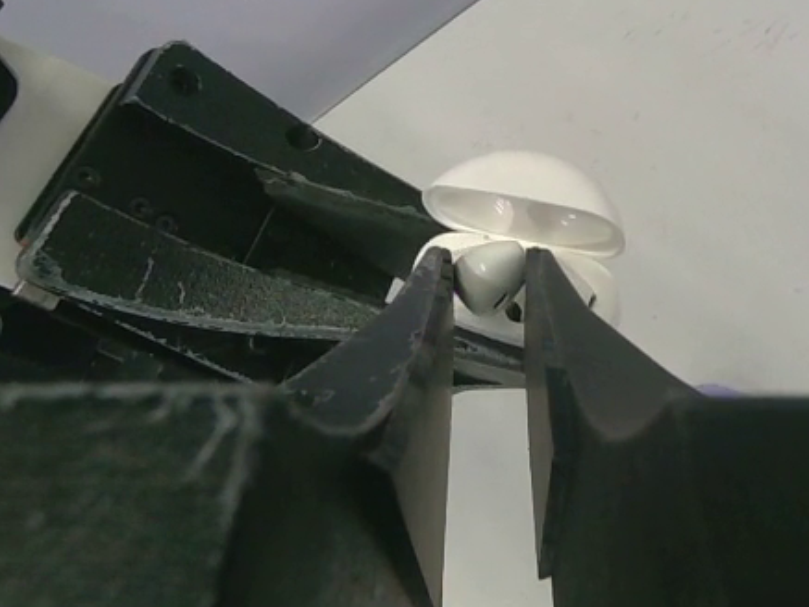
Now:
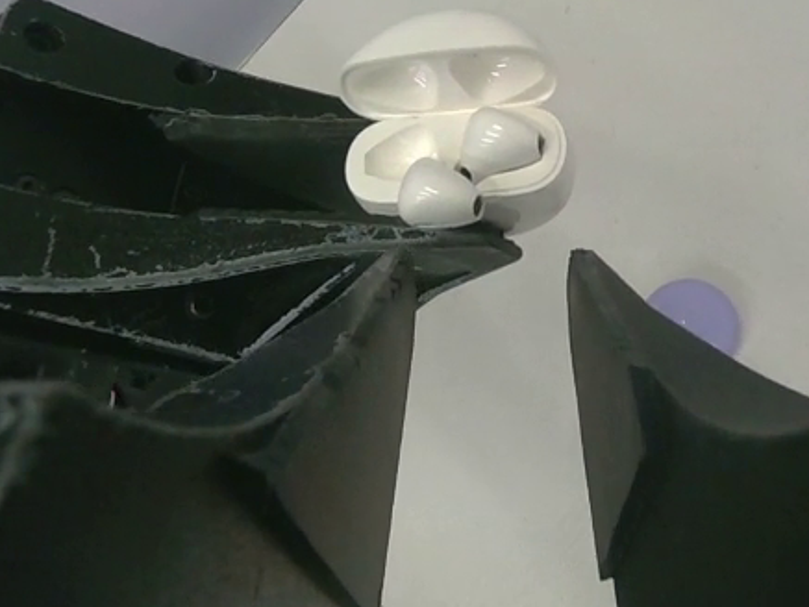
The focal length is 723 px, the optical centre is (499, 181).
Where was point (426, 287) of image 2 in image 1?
moved
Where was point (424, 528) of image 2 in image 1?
hidden
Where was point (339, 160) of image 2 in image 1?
moved
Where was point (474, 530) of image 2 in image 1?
[470, 598]
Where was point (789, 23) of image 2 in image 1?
out of view
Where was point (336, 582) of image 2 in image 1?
on the gripper
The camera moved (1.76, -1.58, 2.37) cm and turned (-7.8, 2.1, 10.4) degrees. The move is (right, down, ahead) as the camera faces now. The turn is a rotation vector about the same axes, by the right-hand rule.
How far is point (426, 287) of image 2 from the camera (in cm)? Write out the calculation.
Same point in image 1: it moved, so can't triangulate
Depth by eye ~ 17.4 cm
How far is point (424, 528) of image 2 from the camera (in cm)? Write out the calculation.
Same point in image 1: hidden, so can't triangulate
Depth by eye ~ 37.3 cm
